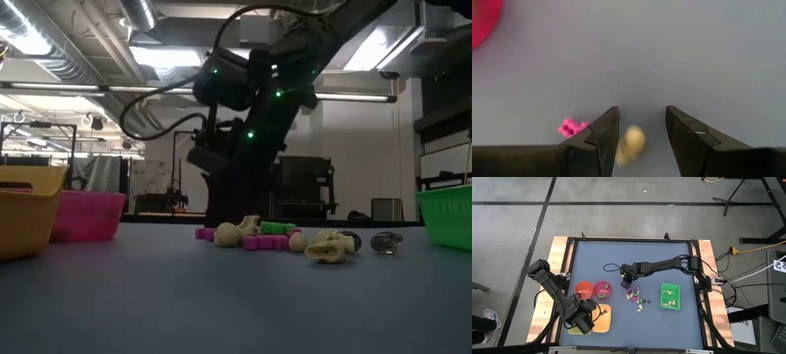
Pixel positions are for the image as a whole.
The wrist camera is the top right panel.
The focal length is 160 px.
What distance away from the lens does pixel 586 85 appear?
0.369 ft

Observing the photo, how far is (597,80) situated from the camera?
0.368 feet

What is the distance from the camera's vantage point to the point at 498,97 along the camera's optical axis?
0.116 metres

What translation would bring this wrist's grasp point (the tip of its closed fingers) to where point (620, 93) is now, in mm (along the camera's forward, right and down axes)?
(1, -16, -14)

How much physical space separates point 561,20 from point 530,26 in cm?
2.5

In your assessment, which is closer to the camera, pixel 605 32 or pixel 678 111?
pixel 678 111

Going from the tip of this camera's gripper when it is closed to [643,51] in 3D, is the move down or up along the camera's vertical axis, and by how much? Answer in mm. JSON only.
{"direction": "up", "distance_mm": 44}

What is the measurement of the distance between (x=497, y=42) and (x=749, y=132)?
0.191 metres

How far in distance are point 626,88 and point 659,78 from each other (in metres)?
0.023

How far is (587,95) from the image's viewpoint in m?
0.112

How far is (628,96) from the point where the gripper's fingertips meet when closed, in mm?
16

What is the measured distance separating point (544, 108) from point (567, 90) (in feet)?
0.066

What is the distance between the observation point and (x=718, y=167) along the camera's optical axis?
0.182 ft

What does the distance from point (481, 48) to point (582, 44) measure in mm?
79

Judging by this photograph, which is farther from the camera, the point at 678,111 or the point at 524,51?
the point at 524,51

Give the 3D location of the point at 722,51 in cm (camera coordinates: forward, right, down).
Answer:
(10.8, 6.5, -2.5)

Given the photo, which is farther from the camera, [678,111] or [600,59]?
[600,59]

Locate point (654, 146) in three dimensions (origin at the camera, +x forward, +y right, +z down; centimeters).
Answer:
(10.5, 1.7, 3.9)

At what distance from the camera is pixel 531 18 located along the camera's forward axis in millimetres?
120

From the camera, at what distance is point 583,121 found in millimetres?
110

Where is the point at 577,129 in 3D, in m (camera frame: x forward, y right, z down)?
(0.103, -0.033, 0.027)

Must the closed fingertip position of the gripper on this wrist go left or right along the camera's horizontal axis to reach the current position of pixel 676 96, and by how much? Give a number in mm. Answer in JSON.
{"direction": "right", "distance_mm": 22}

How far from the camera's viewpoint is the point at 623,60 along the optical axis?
11.2 centimetres

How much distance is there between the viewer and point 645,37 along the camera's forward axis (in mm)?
113

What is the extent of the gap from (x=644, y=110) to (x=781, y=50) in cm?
10.0
